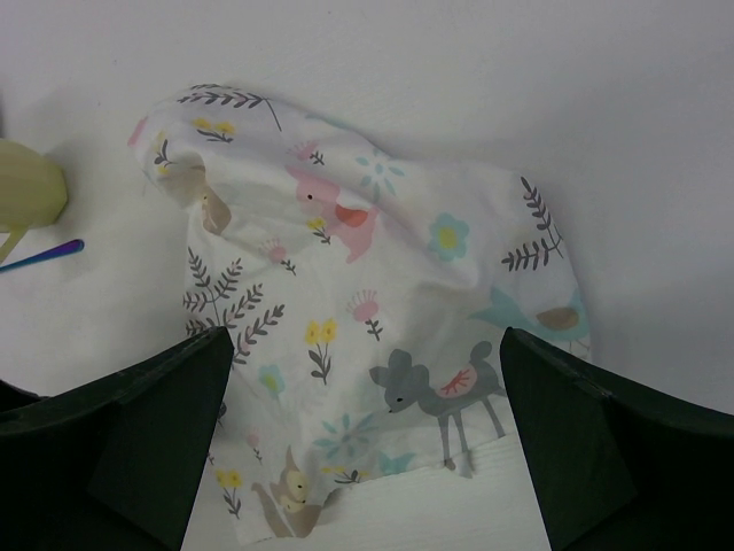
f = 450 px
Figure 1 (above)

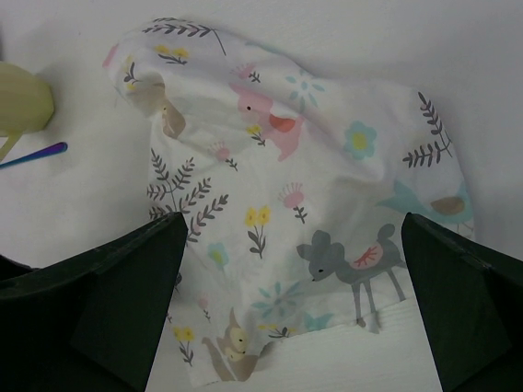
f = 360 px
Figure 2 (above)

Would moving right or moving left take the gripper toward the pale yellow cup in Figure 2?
left
